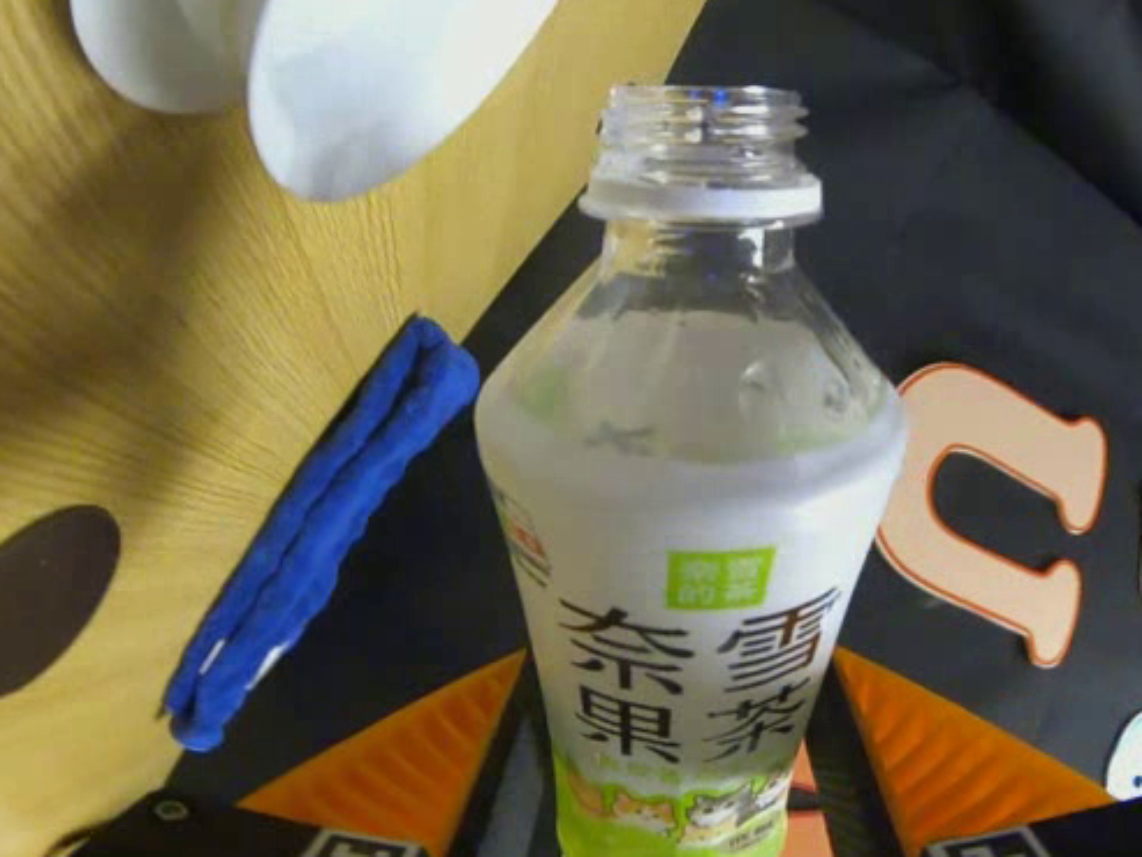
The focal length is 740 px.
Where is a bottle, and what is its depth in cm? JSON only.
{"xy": [691, 408], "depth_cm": 7.9}
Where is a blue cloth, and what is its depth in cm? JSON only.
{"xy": [422, 378], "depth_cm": 43.1}
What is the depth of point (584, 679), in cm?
9.2
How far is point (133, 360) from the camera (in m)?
0.171
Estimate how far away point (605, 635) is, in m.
0.085
